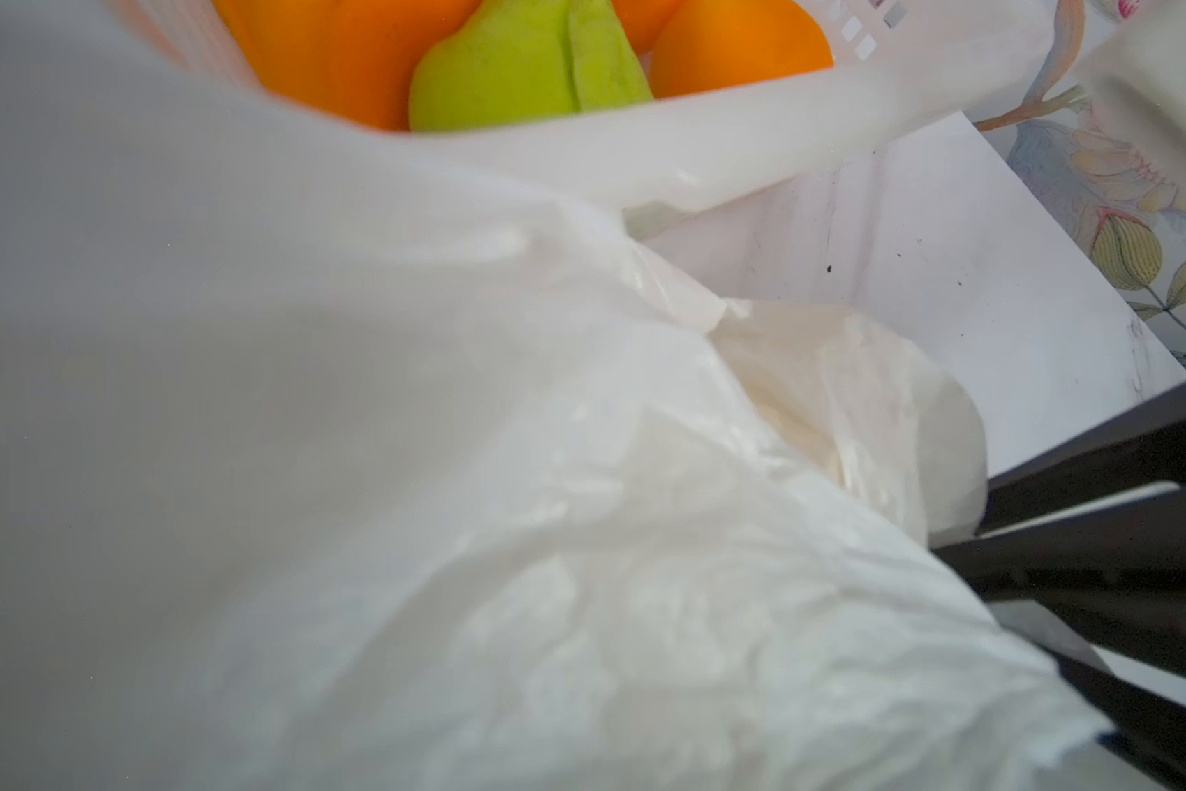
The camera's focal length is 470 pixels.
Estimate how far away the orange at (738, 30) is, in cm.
19.0
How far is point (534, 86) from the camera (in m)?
0.114
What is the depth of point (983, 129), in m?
0.432
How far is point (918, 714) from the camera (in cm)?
6.7
